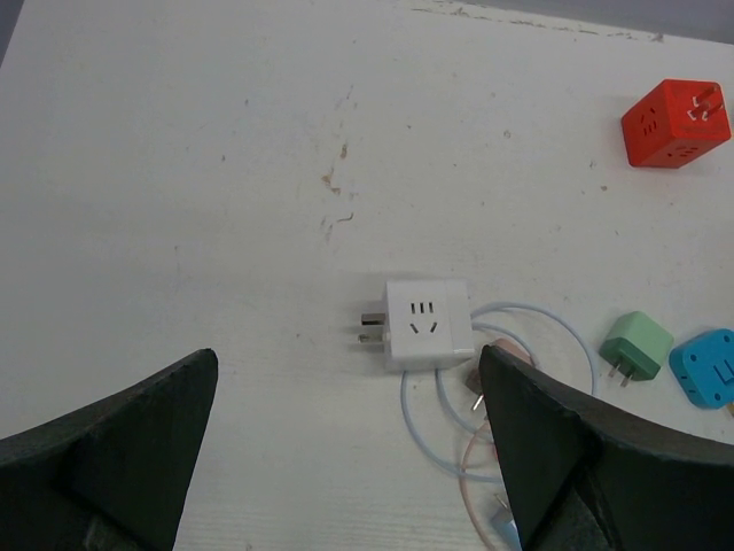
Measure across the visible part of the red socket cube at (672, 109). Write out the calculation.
Real span ≈ 8.5 cm
Opposite edges: (666, 79), (683, 164)
Apparent span = sqrt((683 - 666)^2 + (164 - 79)^2) = 87 px
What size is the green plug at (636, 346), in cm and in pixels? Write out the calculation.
Real span ≈ 5.1 cm
Opposite edges: (618, 370), (656, 322)
Apparent span = sqrt((656 - 618)^2 + (370 - 322)^2) = 61 px
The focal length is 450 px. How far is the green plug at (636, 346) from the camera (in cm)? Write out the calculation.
Distance from the camera = focal length * real span / apparent span = 450 * 5.1 / 61 = 37.6 cm
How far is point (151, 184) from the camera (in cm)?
37.8
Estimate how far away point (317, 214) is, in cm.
38.9
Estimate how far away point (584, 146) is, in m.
0.445
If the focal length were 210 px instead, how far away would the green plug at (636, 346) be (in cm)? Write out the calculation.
Distance from the camera = focal length * real span / apparent span = 210 * 5.1 / 61 = 17.6 cm
